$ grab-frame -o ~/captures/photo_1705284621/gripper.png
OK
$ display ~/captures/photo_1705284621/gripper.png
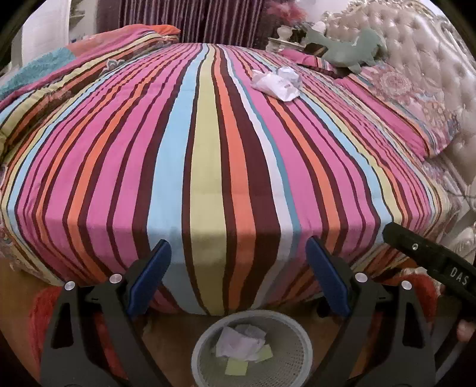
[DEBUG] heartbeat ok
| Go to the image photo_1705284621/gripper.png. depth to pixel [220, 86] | 0.324 meters |
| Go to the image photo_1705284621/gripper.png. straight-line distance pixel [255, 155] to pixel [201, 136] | 0.066 meters |
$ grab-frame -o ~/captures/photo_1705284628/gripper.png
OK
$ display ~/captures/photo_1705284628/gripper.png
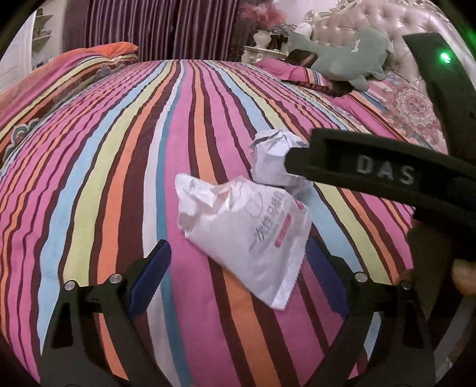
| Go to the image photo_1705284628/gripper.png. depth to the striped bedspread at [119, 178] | 0.163 meters |
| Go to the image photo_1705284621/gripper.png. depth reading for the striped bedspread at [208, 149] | 0.190 meters |
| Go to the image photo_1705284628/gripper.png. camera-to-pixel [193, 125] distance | 0.256 meters |
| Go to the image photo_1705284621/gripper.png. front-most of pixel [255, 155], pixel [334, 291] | pixel [334, 291] |
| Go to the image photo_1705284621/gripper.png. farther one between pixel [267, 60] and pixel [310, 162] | pixel [267, 60] |
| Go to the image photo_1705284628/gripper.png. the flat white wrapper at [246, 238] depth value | 0.107 meters |
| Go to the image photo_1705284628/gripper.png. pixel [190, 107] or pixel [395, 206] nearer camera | pixel [395, 206] |
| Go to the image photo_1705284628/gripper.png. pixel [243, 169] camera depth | 0.203 meters |
